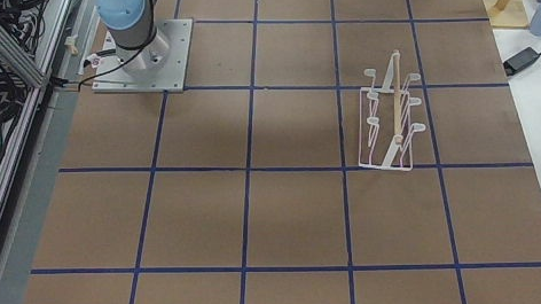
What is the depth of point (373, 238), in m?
0.977
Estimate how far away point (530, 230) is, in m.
0.979
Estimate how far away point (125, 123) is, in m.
1.127
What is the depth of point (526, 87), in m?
1.265
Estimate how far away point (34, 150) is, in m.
1.975
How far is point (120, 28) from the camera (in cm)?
104.8
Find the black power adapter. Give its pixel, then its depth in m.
(530, 55), 1.301 m
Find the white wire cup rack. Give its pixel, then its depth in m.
(383, 132), 1.105 m
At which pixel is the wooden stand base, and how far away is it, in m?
(508, 6), 1.395 m
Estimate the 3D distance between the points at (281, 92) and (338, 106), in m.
0.163
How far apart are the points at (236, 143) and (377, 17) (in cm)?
59.0
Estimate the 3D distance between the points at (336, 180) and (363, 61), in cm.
37.5
